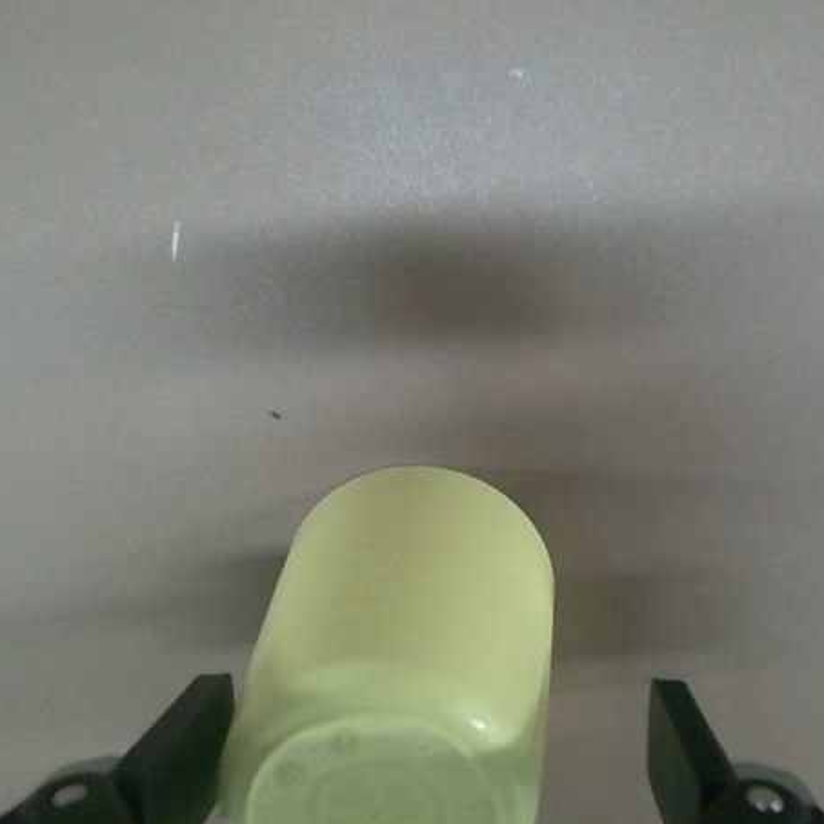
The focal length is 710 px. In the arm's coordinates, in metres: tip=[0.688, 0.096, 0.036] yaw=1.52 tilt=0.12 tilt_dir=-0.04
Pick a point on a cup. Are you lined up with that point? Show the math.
Cup: at (410, 673)
Going straight down, the gripper lands at: (449, 695)
Gap right in the image: about -0.003 m
Gap up in the image: about 0.029 m
Image right, in the arm's axes = (cos(yaw), sin(yaw)) = (cos(1.52), sin(1.52)) = (0.051, 0.999)
Image up, in the arm's axes = (-sin(yaw), cos(yaw)) = (-0.999, 0.051)
Move = gap right * image right + gap up * image up = -0.003 * (0.051, 0.999) + 0.029 * (-0.999, 0.051) = (-0.029, -0.002) m
Target = tip + move = (0.688, 0.096) + (-0.029, -0.002) = (0.659, 0.094) m
Distance to move = sqrt((-0.029)^2 + (-0.002)^2) = 0.029 m
Lined up (within 0.02 m)? 0.029 >= 0.02, so no
